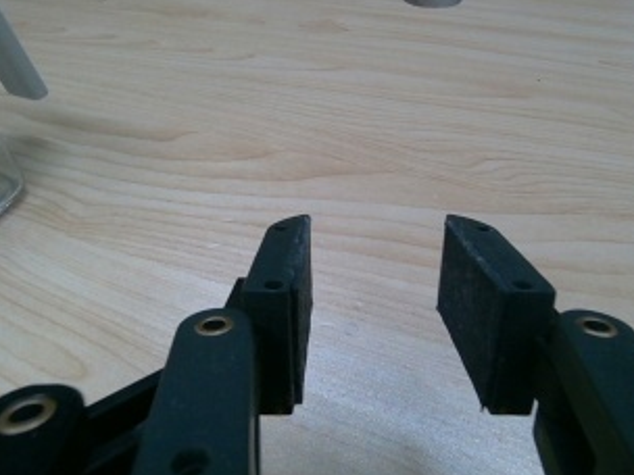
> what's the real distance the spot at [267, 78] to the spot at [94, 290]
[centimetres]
17.4
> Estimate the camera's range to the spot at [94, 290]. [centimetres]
17.3
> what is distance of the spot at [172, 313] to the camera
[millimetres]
164
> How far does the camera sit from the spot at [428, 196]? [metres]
0.202
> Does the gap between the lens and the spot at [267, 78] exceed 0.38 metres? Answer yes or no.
no
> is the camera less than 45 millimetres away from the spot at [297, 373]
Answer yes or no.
no
